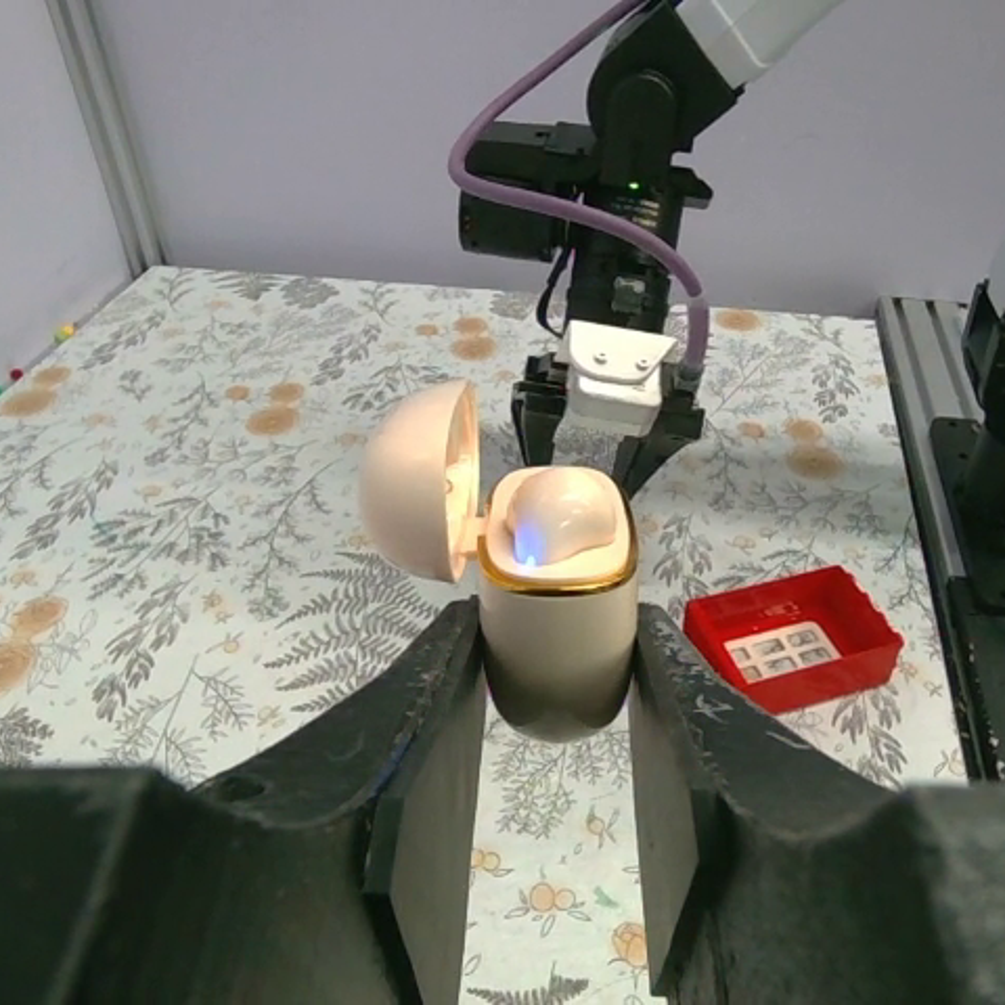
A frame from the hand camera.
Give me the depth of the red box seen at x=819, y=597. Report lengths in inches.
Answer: 20.5 in
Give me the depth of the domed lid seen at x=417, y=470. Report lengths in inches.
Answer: 4.5 in
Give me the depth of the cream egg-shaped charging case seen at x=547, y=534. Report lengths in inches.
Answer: 4.7 in
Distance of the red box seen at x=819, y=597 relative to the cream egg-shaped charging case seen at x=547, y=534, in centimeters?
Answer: 43.0 cm
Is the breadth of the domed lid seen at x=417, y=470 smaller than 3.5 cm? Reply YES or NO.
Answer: YES
